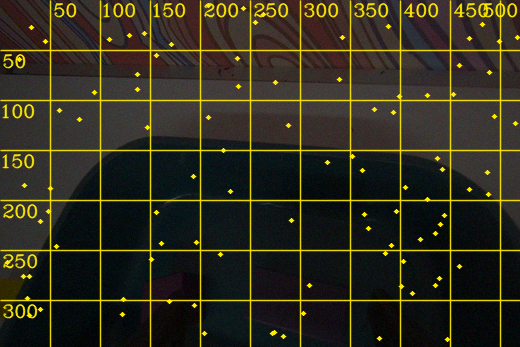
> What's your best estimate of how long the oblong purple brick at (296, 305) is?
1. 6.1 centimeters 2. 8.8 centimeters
1. 6.1 centimeters
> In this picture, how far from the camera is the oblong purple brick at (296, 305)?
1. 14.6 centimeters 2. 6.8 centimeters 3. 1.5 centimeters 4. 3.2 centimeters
1. 14.6 centimeters
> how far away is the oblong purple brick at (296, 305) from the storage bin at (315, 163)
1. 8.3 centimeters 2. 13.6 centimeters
1. 8.3 centimeters
